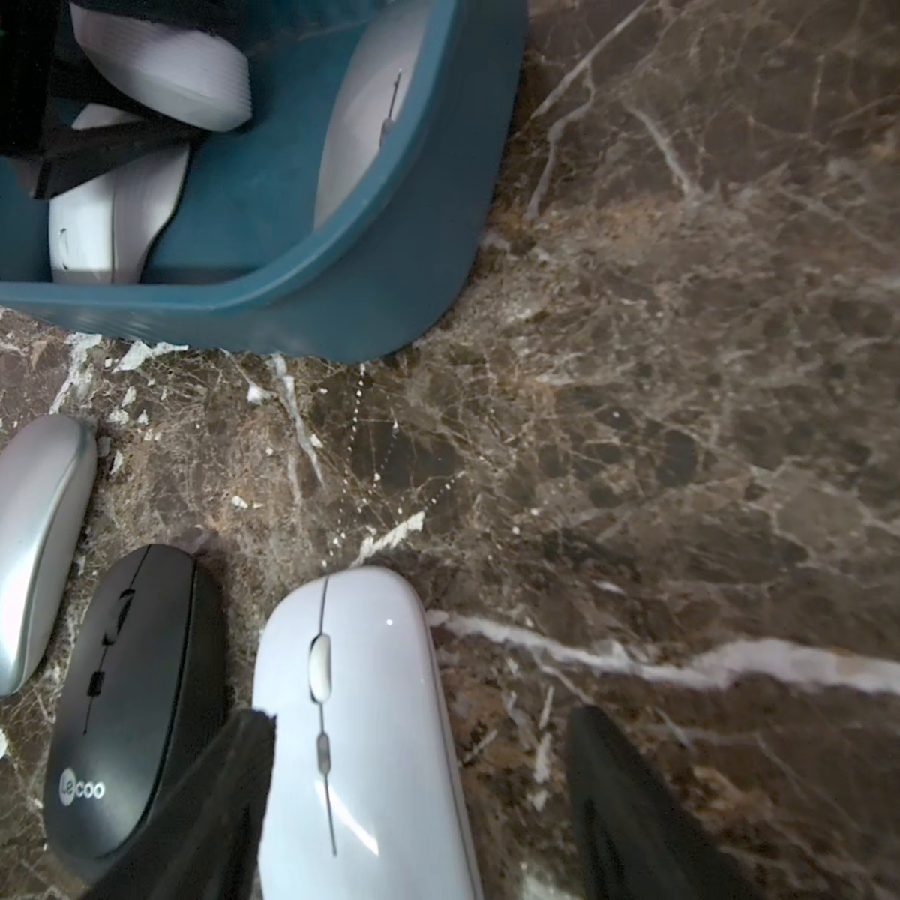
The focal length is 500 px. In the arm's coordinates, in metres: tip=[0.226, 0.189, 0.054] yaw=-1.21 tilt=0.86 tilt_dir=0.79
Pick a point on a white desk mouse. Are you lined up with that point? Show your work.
White desk mouse: pixel (358, 742)
Going straight down, the gripper lands at: (487, 705)
Gap right in the image ≈ -0.025 m
Gap up in the image ≈ -0.007 m
Image right, in the arm's axes = (cos(yaw), sin(yaw)) = (cos(-1.21), sin(-1.21)) = (0.353, -0.936)
Image up, in the arm's axes = (-sin(yaw), cos(yaw)) = (0.936, 0.353)
Move = gap right · image right + gap up · image up = -0.025 · (0.353, -0.936) + (-0.007) · (0.936, 0.353) = (-0.015, 0.021) m
New position = tip + move = (0.226, 0.189) + (-0.015, 0.021) = (0.211, 0.210) m
Length of the move = √((-0.015)² + 0.021²) = 0.026 m
Lined up (within 0.02 m)? 0.026 ≥ 0.02, so no
